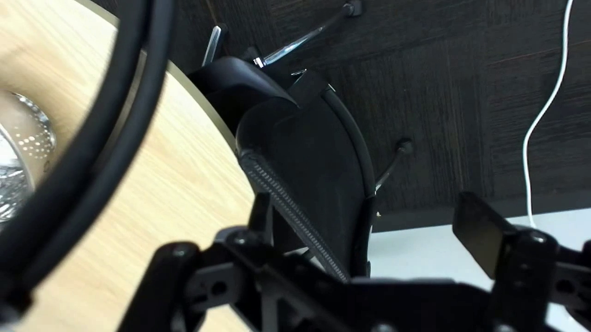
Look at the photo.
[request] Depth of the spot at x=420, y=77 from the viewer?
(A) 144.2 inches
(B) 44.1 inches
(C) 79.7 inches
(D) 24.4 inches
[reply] B
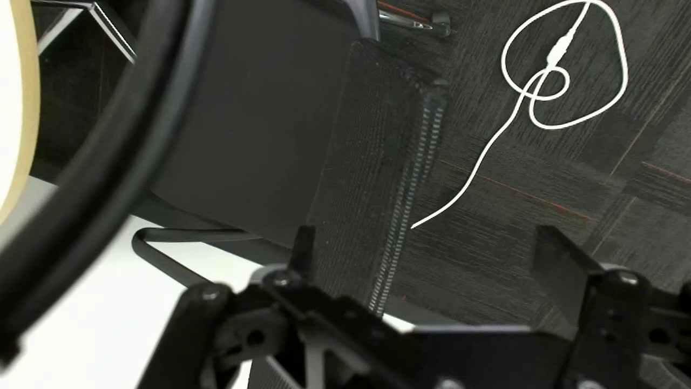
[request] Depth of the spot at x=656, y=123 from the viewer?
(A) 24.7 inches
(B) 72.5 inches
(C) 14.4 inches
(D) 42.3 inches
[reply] D
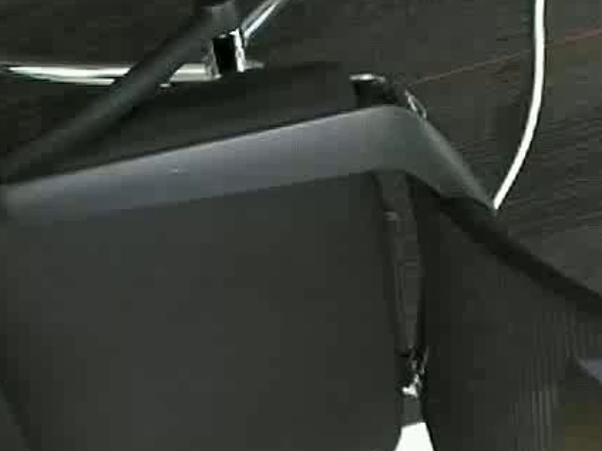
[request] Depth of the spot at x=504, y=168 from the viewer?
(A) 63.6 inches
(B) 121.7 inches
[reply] A
